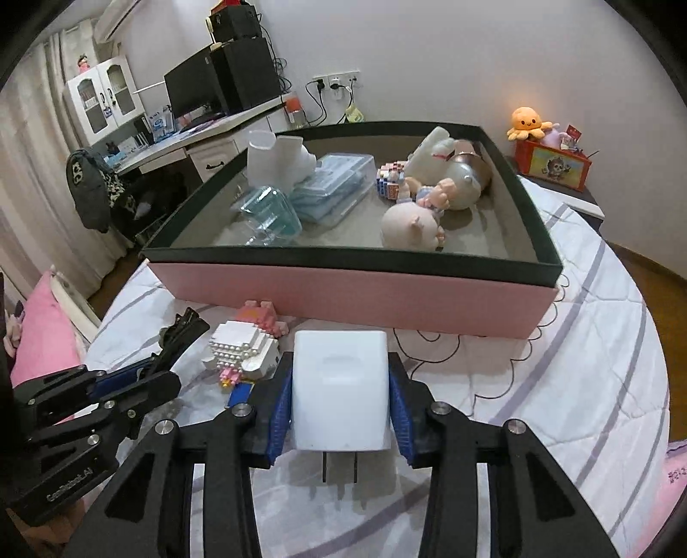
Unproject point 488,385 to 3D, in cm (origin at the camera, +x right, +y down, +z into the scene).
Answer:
(8.0, 4.9, 11.9)

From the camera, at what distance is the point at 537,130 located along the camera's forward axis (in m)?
0.66

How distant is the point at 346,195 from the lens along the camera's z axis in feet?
0.73

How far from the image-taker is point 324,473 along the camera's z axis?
10.8cm

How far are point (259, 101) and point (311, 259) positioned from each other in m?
1.25

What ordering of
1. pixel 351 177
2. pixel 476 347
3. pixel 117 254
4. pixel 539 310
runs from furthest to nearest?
pixel 117 254
pixel 351 177
pixel 476 347
pixel 539 310

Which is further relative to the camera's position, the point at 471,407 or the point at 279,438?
the point at 471,407

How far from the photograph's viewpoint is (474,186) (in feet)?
0.58

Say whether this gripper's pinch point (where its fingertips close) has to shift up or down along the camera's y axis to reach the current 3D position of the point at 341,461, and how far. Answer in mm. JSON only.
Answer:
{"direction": "down", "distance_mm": 46}

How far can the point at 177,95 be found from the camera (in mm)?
1053

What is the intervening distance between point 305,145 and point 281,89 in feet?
3.76

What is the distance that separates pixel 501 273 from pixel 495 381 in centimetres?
6.0

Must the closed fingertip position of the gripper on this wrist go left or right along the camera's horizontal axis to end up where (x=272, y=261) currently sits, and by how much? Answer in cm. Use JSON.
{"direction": "left", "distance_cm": 3.6}

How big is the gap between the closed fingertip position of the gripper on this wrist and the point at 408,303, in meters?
0.05

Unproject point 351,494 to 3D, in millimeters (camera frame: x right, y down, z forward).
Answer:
(6, 95, 99)

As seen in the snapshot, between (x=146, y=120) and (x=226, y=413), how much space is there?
8.344ft

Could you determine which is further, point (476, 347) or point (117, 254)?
point (117, 254)

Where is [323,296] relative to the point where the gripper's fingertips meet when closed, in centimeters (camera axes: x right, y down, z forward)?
(-0.9, -3.5, 1.7)

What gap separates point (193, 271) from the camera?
0.539ft

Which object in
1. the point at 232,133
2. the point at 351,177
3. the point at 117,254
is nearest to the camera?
the point at 351,177

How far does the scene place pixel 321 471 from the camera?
109 mm

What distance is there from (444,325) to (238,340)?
0.11 metres

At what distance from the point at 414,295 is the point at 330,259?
0.04 metres

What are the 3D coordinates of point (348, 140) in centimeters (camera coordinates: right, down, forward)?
(1.1, -18.7, 28.4)

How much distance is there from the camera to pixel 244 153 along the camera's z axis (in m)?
0.28

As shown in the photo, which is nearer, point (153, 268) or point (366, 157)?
point (153, 268)

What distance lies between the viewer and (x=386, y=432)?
92mm
